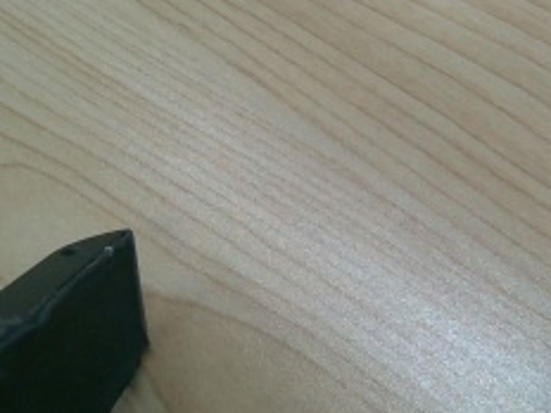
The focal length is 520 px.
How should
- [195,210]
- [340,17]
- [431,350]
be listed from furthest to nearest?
[340,17] > [195,210] > [431,350]

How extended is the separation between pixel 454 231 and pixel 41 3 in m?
0.124

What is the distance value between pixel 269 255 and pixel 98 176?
0.141 feet

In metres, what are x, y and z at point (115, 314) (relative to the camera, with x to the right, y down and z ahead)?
(-0.023, 0.016, 0.079)

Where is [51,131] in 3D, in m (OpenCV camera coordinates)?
(-0.051, -0.017, 0.127)

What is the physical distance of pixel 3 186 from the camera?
0.122 metres

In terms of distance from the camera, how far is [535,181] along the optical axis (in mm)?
105

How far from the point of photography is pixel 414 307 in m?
0.097

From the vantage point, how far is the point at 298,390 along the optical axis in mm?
93

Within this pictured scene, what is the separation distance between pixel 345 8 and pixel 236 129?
0.151 feet

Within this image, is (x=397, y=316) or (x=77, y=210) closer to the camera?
(x=397, y=316)

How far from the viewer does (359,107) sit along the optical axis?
0.392ft

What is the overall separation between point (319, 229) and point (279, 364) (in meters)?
0.028

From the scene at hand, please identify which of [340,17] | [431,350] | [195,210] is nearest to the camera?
[431,350]

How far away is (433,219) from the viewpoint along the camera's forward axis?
0.342ft

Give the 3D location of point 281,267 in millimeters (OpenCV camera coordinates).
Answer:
(2, 12, 104)

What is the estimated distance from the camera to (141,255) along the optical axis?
0.361 feet

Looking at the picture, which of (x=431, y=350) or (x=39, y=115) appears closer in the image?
(x=431, y=350)

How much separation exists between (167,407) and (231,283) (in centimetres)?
2.5

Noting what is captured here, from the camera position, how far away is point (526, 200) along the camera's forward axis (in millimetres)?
103

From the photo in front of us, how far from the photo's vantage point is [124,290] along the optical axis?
0.081 m
